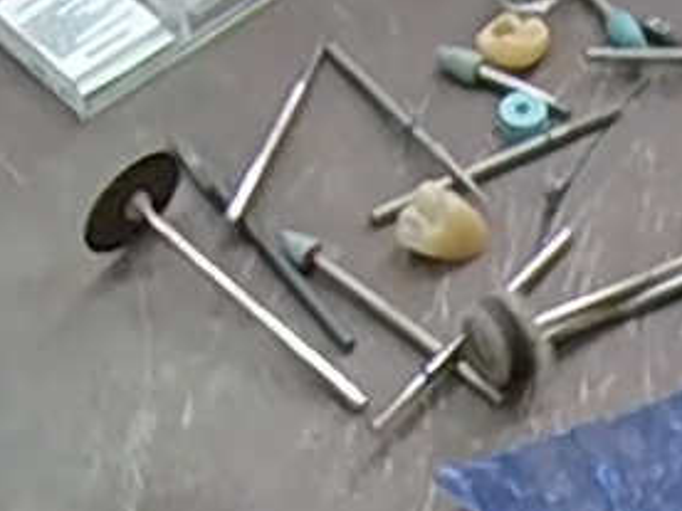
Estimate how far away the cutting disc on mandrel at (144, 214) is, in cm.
21.4
